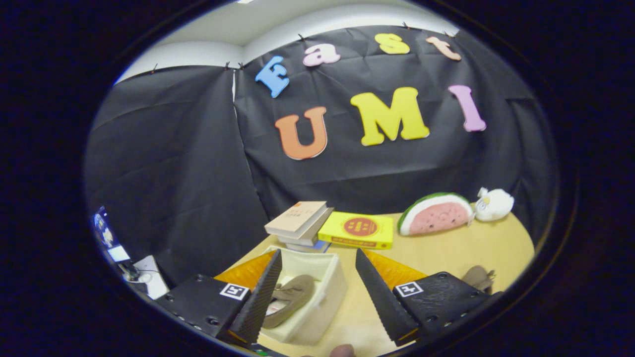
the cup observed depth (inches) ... Not in this picture.
the flat yellow box distance from lens (inches) ... 21.0
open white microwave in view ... 0.
depth reading for the watermelon-slice plush (inches) ... 17.4
